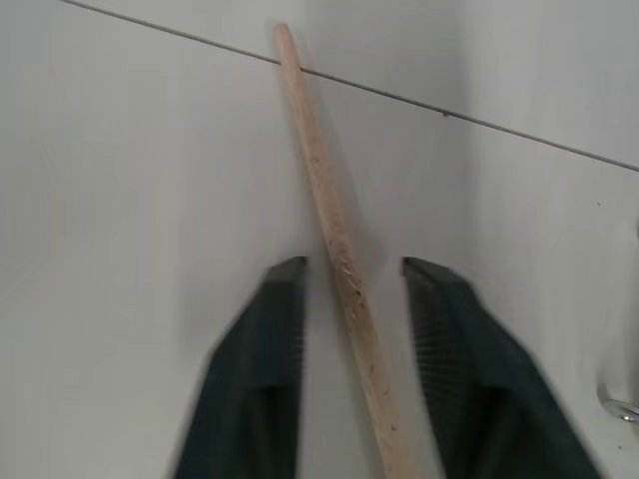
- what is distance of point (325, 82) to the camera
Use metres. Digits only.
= 0.118
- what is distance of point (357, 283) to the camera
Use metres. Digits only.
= 0.102
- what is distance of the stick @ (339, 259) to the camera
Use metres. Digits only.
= 0.102
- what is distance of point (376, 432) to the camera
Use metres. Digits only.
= 0.097
